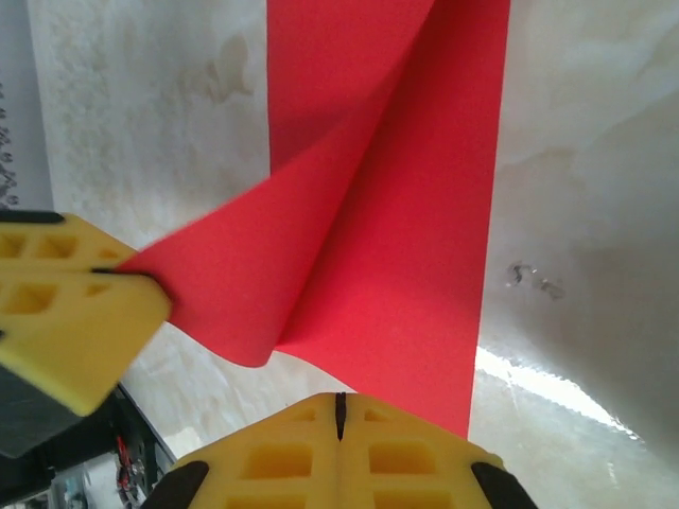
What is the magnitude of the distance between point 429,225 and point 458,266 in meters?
0.01

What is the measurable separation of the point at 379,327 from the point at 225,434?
161 mm

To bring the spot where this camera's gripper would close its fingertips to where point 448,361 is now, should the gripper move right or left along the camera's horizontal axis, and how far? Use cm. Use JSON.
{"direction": "right", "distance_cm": 3.2}

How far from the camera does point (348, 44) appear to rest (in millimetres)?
135

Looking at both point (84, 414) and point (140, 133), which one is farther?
point (140, 133)

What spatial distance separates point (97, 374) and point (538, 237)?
119 millimetres

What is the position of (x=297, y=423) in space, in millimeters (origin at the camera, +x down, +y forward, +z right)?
(30, 77, -8)

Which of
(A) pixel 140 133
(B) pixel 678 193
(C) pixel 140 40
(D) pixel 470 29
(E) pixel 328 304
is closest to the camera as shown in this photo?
(B) pixel 678 193

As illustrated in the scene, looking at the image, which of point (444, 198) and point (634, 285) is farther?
point (444, 198)

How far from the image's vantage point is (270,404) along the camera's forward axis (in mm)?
208

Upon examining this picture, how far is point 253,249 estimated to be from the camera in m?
0.12

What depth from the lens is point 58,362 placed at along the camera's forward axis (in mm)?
102

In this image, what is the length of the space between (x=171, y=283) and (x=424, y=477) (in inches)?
3.47

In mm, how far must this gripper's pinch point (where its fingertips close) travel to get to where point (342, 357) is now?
68

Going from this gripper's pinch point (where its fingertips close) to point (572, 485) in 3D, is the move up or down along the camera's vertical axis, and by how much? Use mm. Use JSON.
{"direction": "down", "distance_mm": 21}

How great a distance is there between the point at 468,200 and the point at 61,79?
0.51 meters

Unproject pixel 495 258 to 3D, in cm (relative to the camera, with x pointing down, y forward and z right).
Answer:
(0.0, 10.9, 4.1)

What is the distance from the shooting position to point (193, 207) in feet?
0.79

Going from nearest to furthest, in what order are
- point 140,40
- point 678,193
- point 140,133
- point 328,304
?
point 678,193 → point 328,304 → point 140,40 → point 140,133

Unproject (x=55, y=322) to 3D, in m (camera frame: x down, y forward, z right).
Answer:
(0.015, 0.099, -0.068)

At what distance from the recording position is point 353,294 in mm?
151

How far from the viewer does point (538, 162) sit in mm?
97

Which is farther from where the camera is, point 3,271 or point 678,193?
point 3,271

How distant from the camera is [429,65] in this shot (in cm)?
11.5

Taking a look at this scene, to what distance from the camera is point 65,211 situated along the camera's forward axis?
53.5 cm

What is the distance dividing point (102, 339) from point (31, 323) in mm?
16

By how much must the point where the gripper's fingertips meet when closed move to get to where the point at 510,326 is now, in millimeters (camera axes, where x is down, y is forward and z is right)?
(-18, 15, 44)
